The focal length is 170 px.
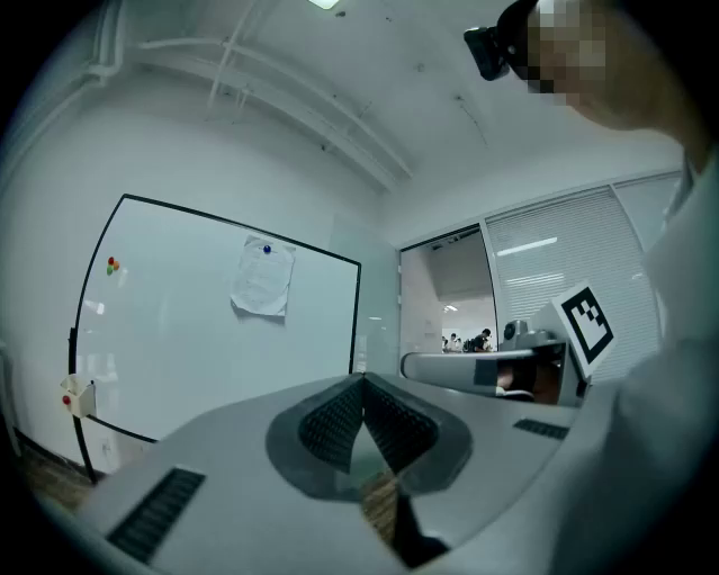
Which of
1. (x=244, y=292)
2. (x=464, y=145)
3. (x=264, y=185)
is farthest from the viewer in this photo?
(x=464, y=145)

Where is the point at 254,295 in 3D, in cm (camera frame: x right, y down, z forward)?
(-38.2, 2.9, 56.3)

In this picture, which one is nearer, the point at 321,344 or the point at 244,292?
the point at 244,292

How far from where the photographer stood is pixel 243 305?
533 mm

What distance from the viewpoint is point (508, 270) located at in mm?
1041

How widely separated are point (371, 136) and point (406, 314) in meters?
1.999

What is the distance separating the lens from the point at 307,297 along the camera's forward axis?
68.0 cm

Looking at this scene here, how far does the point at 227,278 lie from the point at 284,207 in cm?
104.3

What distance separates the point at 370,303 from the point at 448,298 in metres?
1.668

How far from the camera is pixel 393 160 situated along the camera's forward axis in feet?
6.073

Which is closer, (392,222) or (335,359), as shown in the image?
(335,359)

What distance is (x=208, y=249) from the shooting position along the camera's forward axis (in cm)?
48.9

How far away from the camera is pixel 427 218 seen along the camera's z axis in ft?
5.467

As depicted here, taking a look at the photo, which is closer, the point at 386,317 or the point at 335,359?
the point at 335,359

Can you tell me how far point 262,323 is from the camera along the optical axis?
1.844 feet

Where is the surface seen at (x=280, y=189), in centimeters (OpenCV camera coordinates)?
(-69.8, -87.1, 130.6)

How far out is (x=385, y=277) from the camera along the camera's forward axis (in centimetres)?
162.0

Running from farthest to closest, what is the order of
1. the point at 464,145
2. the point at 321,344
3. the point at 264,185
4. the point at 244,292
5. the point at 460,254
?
1. the point at 460,254
2. the point at 464,145
3. the point at 264,185
4. the point at 321,344
5. the point at 244,292

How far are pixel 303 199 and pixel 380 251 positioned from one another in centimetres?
90.2

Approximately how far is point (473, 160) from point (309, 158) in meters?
1.785

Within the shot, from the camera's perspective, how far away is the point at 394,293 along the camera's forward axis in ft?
5.489

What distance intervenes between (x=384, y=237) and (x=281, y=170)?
1.352 m

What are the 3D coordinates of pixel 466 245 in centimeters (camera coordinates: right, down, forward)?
(163.0, -63.7, 230.8)
